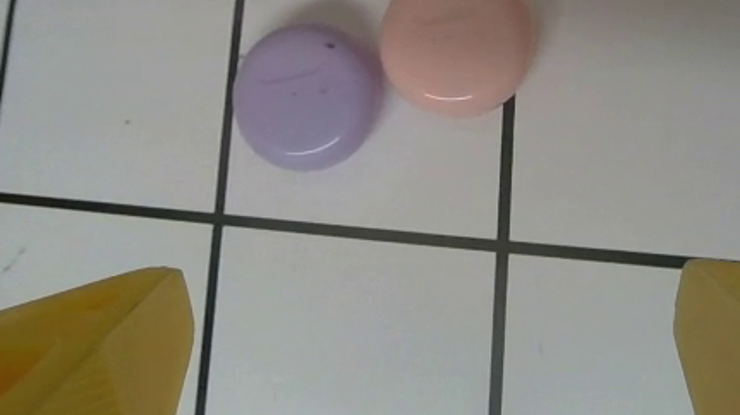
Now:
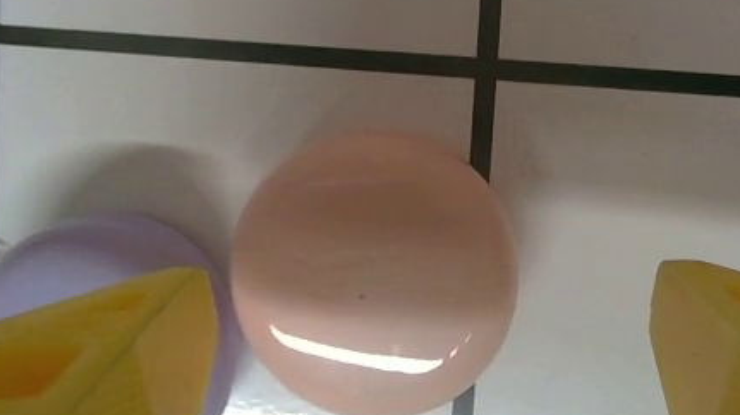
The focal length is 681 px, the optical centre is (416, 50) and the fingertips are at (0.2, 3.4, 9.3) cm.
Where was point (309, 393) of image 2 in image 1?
[420, 101]
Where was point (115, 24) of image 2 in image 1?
out of view
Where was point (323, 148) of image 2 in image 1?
out of view
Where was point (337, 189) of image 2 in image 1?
out of view
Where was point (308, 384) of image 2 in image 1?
[420, 96]
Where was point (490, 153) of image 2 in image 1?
out of view
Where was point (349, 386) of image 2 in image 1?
[442, 95]
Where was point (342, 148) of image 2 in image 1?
out of view
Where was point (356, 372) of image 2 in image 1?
[445, 85]
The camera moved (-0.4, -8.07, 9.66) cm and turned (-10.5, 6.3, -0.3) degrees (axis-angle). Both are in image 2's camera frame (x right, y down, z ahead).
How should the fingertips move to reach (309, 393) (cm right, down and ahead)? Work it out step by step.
Match in image 1: (420, 101)
Lens distortion: small
Without the rotation = (420, 101) rotated by (10.5, -6.3, 0.3) degrees = (345, -25)
Disparity in y = -25 - 393 = -418 px
Pixels from centre = -25 - 50 = -75 px
Depth = (focal length * move down - pixels from centre * move ahead) / disparity = (681 * (-8.07) - (-75) * 9.66) / (-418) = (-5495.67 - (-724.5)) / (-418) = -4771.17 / (-418) = 11.4 cm
Right of the camera = (x - centre x) * depth / focal length = (309 - 416) * 11.4 / 681 = -1.8 cm
Down from the camera = (y - centre y) * depth / focal length = (393 - 50) * 11.4 / 681 = 5.7 cm
From the fingertips = (right, down, depth) - fingertips = (-1.8, 5.7, 11.4) - (0.2, 3.4, 9.3) = (-2.0, 2.3, 2.1) cm
Is that point where the fingertips would close? no
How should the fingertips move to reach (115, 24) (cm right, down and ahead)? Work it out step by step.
Match in image 1: out of view, so can't triangulate
Depth: about 13.3 cm
Right of the camera = (x - centre x) * depth / focal length = (115 - 416) * 13.3 / 681 = -5.9 cm
Down from the camera = (y - centre y) * depth / focal length = (24 - 50) * 13.3 / 681 = -0.5 cm
From the fingertips = (right, down, depth) - fingertips = (-5.9, -0.5, 13.3) - (0.2, 3.4, 9.3) = (-6.1, -3.9, 4.0) cm
Is that point where the fingertips would close? no
